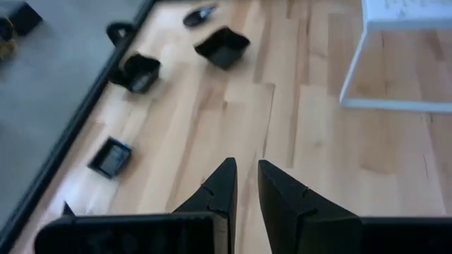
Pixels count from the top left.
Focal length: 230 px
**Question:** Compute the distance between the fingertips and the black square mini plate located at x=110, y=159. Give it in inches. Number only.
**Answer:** 14.1

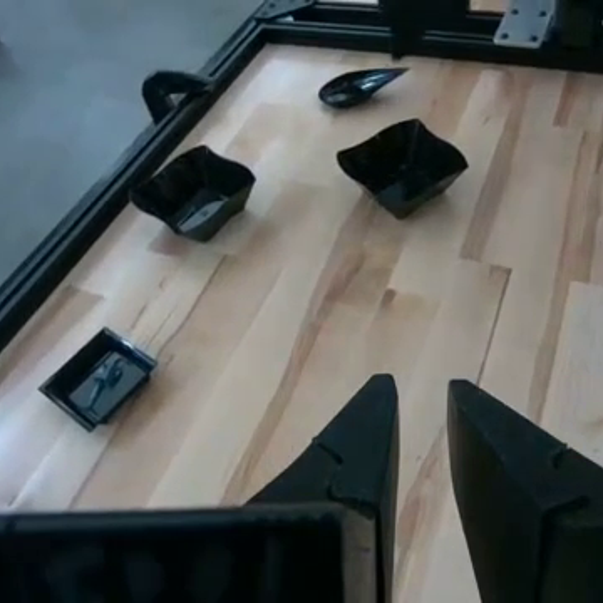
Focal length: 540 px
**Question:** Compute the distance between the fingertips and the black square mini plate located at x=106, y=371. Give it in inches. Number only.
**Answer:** 14.0

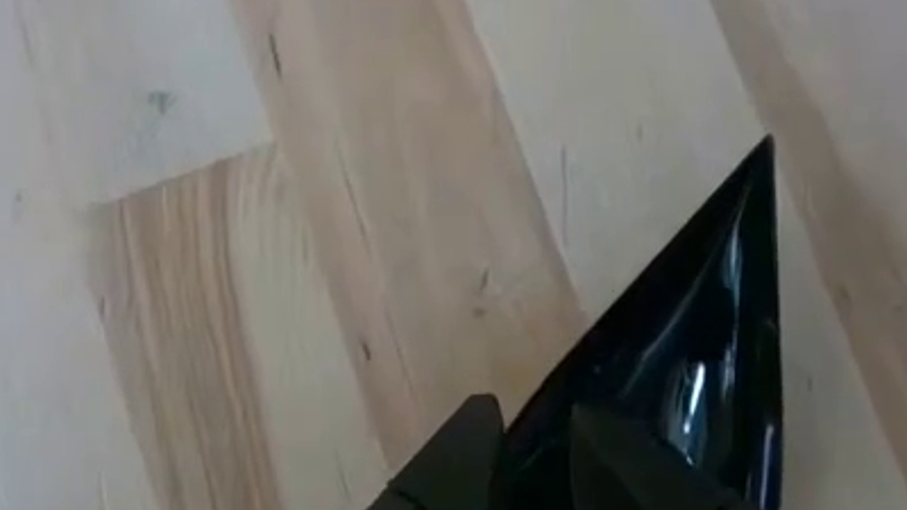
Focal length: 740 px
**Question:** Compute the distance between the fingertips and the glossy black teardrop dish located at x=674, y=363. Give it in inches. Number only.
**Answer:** 1.0

